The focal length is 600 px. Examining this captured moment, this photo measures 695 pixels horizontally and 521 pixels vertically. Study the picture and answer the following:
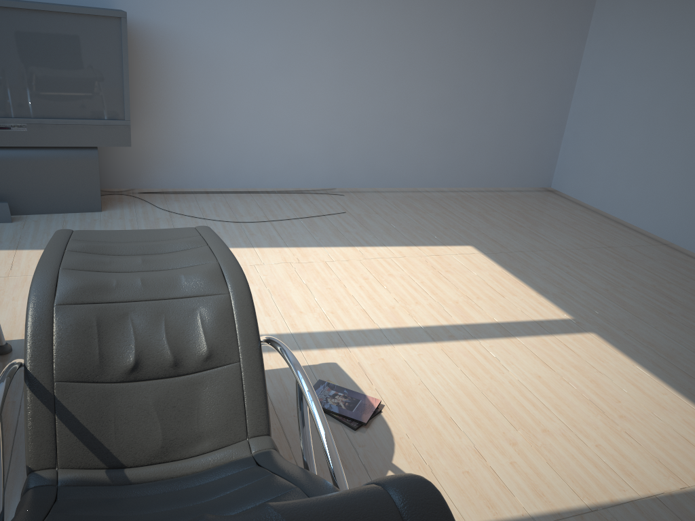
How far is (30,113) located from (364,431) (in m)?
3.32

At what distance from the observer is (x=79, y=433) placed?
5.69 ft

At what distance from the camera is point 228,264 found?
2221mm

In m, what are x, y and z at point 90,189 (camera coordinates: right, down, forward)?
(-1.93, -0.53, 4.52)

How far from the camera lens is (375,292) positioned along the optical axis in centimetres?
381

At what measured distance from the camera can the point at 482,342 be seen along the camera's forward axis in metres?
3.35

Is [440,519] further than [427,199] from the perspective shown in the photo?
No

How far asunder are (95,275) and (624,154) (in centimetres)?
516

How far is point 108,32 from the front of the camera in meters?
4.21

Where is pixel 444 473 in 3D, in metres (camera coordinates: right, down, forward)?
(0.38, 0.83, 2.35)

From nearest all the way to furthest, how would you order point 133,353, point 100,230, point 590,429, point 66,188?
1. point 133,353
2. point 100,230
3. point 590,429
4. point 66,188

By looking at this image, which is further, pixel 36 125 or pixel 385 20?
pixel 385 20

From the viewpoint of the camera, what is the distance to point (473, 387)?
2929 millimetres

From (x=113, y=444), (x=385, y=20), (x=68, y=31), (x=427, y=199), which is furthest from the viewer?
(x=427, y=199)

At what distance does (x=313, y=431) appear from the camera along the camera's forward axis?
2.50 m

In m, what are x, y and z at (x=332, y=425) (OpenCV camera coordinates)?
(-0.06, 0.70, 2.55)

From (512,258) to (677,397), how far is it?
1.77 m

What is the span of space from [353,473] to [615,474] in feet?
3.54

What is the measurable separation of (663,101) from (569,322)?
2.78 meters

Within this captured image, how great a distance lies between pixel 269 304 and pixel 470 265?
163cm

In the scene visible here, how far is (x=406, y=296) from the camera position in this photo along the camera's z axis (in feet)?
12.5

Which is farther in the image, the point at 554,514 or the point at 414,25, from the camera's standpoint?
the point at 414,25

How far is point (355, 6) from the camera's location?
515 centimetres
